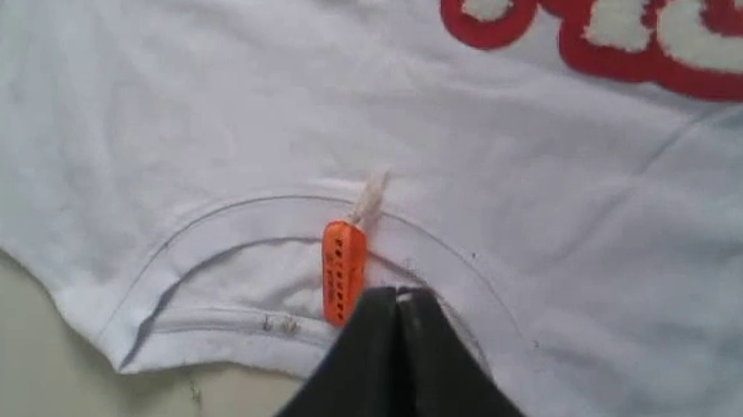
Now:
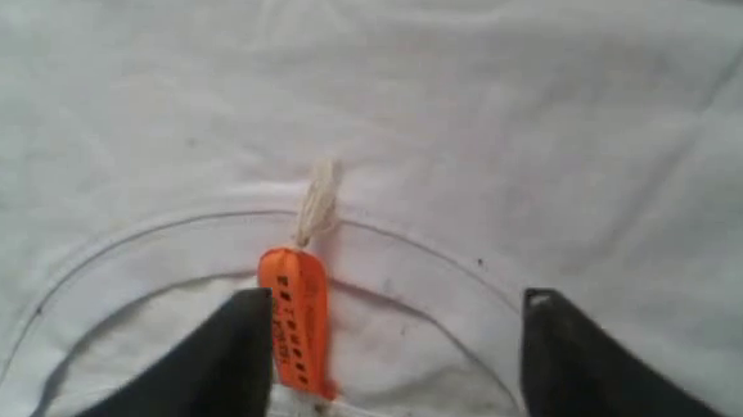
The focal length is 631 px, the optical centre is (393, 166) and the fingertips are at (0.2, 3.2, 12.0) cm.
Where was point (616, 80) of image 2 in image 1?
[583, 146]
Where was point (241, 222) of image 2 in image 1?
[316, 204]
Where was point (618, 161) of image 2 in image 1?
[576, 200]
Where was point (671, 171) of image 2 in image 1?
[611, 212]
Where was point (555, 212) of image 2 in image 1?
[530, 228]
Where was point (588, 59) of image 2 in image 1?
[566, 130]
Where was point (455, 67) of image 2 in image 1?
[478, 122]
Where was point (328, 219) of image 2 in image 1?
[374, 209]
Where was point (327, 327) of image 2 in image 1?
[360, 282]
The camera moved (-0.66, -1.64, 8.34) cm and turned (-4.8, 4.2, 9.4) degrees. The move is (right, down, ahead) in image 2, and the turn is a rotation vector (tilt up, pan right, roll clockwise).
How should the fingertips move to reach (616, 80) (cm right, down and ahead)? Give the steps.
In image 1: (583, 146)
Lens distortion: small
With the camera's turn undone = (583, 146) rotated by (4.8, -4.2, -9.4) degrees = (525, 67)
Disparity in x = 525 - 616 = -91 px
Pixels from centre = 525 - 393 = 132 px
Depth = (focal length · move right - pixels from centre · move ahead) / disparity = (631 · (-0.66) - 132 · 8.34) / (-91) = (-416.46 - 1100.88) / (-91) = -1517.34 / (-91) = 16.7 cm
Right of the camera = (x - centre x) · depth / focal length = (616 - 393) · 16.7 / 631 = 5.9 cm
Down from the camera = (y - centre y) · depth / focal length = (80 - 166) · 16.7 / 631 = -2.3 cm
From the fingertips = (right, down, depth) - fingertips = (5.9, -2.3, 16.7) - (0.2, 3.2, 12.0) = (5.7, -5.5, 4.7) cm
Would the fingertips close on that exact spot? no
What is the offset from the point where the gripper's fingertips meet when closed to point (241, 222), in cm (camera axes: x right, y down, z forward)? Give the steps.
In image 1: (316, 204)
Lens distortion: small
With the camera's turn undone = (316, 204) rotated by (4.8, -4.2, -9.4) degrees = (272, 167)
Disparity in y = 167 - 222 = -55 px
Pixels from centre = 167 - 166 = 1 px
Depth = (focal length · move down - pixels from centre · move ahead) / disparity = (631 · (-1.64) - 1 · 8.34) / (-55) = (-1034.84 - 8.34) / (-55) = -1043.18 / (-55) = 19.0 cm
Right of the camera = (x - centre x) · depth / focal length = (241 - 393) · 19.0 / 631 = -4.6 cm
Down from the camera = (y - centre y) · depth / focal length = (222 - 166) · 19.0 / 631 = 1.7 cm
From the fingertips = (right, down, depth) - fingertips = (-4.6, 1.7, 19.0) - (0.2, 3.2, 12.0) = (-4.8, -1.5, 7.0) cm
Would the fingertips close on that exact spot? no
